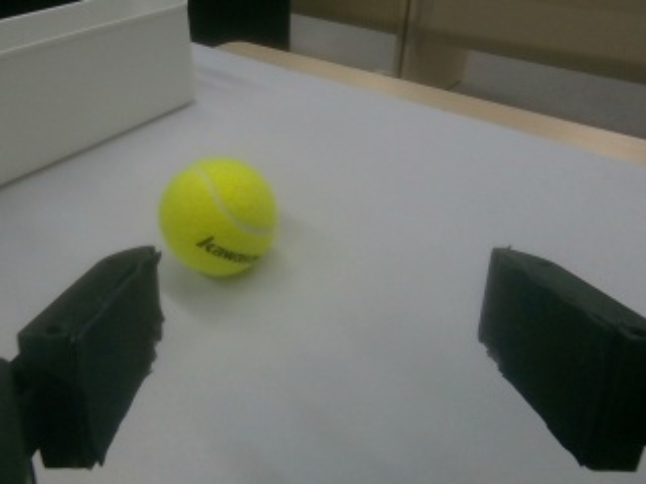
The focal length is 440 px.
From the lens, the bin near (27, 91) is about 31 centimetres away.
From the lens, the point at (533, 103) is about 200 centimetres away.
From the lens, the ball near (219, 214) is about 22 centimetres away.
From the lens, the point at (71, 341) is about 6 centimetres away.
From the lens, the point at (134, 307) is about 8 centimetres away.
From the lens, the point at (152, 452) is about 18 centimetres away.
